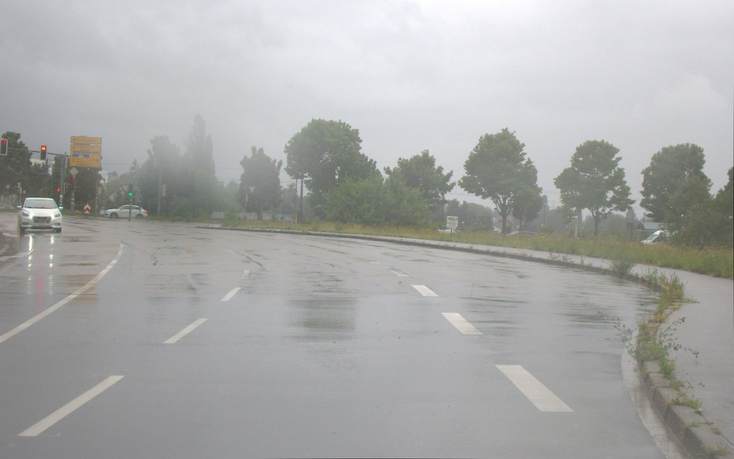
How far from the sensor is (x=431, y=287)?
936 inches

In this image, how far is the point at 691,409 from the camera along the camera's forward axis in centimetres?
927

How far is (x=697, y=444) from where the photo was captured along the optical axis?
27.8 feet

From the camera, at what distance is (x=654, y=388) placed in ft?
34.1

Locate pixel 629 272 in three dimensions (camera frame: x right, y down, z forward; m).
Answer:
(6.82, 1.21, 33.72)

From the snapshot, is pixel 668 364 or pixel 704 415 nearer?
pixel 704 415

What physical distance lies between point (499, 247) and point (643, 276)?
16113mm

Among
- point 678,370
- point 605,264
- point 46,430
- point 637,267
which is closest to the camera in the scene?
point 46,430

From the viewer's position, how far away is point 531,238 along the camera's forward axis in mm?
54145

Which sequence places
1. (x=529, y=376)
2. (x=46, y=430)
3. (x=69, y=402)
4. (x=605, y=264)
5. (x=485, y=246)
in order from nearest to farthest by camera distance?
(x=46, y=430)
(x=69, y=402)
(x=529, y=376)
(x=605, y=264)
(x=485, y=246)

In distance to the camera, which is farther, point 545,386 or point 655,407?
point 545,386

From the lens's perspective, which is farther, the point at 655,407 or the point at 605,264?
the point at 605,264

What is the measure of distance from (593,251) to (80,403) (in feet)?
119

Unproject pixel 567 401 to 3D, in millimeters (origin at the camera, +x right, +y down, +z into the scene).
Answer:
(1622, 1400, 10480)

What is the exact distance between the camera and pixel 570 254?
41.3 m

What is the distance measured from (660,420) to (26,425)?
457 centimetres

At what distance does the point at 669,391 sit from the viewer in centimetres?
1022

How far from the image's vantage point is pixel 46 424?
882 cm

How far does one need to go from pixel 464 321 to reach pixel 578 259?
22.6 meters

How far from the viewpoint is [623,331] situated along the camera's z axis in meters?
12.6

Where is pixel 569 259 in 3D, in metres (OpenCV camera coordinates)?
(6.35, 1.08, 40.65)

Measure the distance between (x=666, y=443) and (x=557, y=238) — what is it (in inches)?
1586

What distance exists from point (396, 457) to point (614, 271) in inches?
1123
